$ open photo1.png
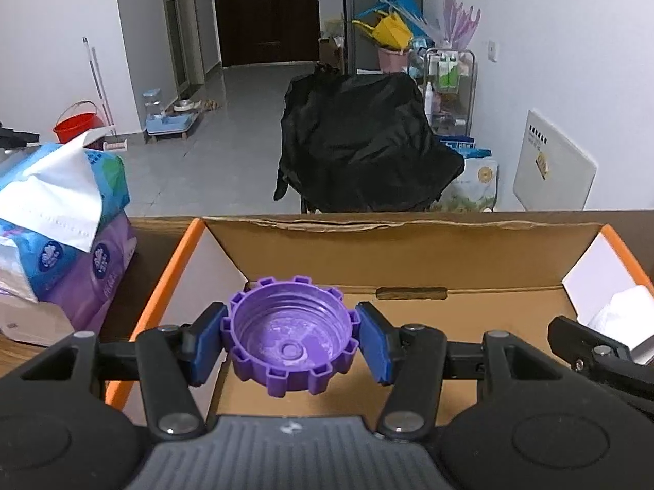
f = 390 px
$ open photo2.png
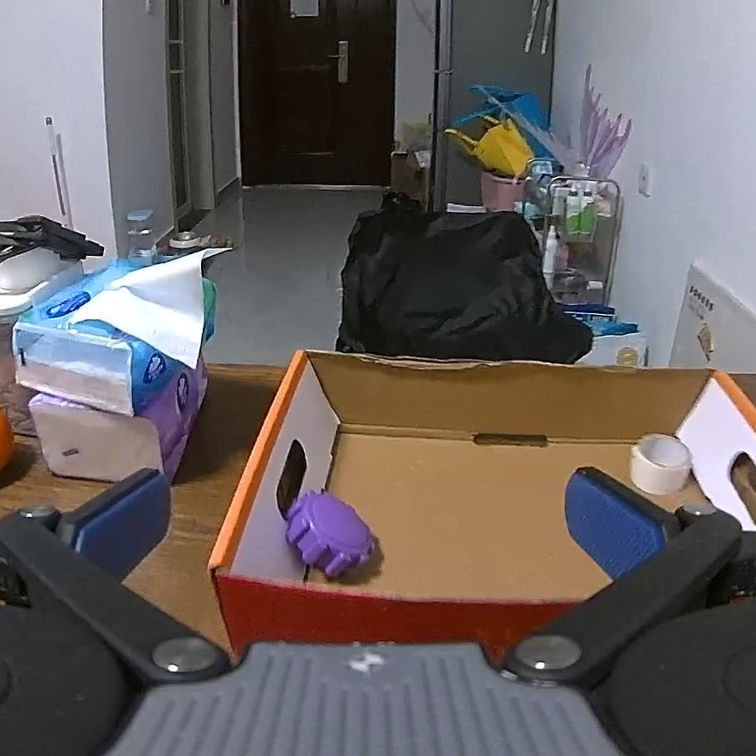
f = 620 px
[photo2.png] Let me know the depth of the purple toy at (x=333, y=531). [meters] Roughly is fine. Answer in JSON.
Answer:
{"estimate_m": 0.33}
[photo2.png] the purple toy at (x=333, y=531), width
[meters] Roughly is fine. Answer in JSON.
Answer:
{"estimate_m": 0.05}
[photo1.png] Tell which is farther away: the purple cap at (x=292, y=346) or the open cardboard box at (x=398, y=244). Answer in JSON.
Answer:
{"estimate": "open cardboard box"}
